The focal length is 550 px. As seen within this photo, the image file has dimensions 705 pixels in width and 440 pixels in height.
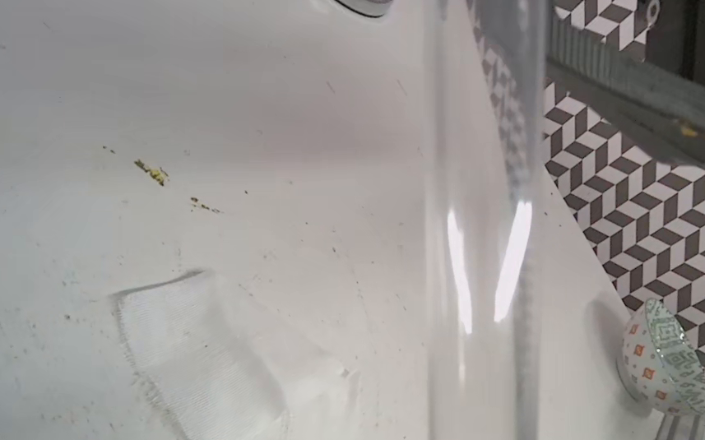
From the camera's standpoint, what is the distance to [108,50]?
313mm

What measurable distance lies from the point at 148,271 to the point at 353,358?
111 mm

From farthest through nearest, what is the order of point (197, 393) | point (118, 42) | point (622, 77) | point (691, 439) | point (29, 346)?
point (691, 439)
point (118, 42)
point (197, 393)
point (29, 346)
point (622, 77)

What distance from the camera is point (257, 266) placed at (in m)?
0.30

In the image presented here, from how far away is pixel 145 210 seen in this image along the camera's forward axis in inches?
10.83

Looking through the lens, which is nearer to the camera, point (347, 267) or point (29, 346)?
point (29, 346)

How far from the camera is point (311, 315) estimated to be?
303 millimetres

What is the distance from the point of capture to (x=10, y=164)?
248 mm

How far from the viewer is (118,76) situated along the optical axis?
12.09 inches

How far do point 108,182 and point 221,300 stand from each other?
0.07 metres

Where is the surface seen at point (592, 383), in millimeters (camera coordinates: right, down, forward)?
(223, 142, 471)

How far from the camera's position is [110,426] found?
215 millimetres

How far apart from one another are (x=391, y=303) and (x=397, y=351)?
0.03m

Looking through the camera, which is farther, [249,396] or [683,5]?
[249,396]

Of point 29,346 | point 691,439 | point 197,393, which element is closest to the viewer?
point 29,346

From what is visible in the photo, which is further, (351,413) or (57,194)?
(351,413)

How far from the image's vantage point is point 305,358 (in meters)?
0.28

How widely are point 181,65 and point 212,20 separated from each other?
5.4 cm

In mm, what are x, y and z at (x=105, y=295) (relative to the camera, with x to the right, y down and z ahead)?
(-96, 31, 241)

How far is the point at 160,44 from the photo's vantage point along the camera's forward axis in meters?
0.34

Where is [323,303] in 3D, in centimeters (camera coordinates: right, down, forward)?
(-1.3, 4.6, 31.4)

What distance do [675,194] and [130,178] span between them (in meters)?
0.59

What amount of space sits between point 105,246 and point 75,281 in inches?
0.81
